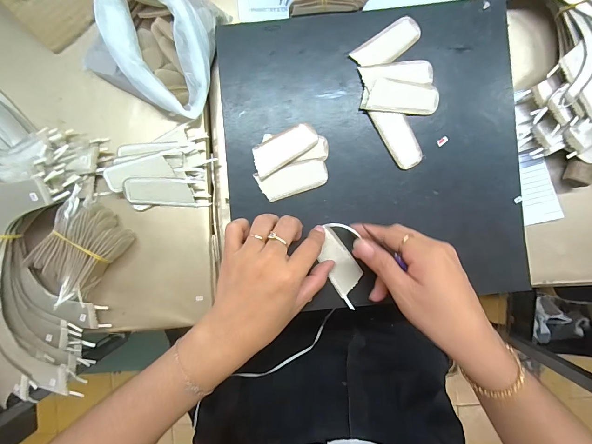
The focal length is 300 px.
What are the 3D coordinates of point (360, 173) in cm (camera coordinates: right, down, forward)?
(6.8, -5.1, 31.7)

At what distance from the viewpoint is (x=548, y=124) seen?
0.310m

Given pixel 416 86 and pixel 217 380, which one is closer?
pixel 217 380

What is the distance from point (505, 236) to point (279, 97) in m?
0.274

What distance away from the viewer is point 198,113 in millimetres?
319

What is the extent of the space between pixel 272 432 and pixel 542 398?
258 mm

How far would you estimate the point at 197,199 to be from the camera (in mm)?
332

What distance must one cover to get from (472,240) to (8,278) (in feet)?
1.531

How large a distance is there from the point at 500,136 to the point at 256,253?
27.4 centimetres

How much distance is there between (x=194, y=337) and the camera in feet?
0.860

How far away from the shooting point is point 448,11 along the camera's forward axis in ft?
1.031

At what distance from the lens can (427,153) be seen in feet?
1.031

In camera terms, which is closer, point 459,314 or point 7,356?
point 459,314

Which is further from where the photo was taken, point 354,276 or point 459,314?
point 354,276

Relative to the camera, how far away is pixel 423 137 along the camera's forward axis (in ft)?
1.028

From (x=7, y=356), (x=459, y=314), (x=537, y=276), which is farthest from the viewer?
(x=537, y=276)

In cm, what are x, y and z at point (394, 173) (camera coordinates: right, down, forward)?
(10.2, -5.0, 31.6)

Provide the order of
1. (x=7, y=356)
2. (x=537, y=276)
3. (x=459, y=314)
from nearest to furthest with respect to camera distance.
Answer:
(x=459, y=314) → (x=7, y=356) → (x=537, y=276)

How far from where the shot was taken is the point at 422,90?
1.013 ft

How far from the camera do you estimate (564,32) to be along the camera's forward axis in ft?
1.036

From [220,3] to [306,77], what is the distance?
5.24 inches

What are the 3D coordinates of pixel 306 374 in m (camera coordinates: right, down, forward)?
(0.013, 0.189, 0.377)

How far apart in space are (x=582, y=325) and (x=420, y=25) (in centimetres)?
102.3
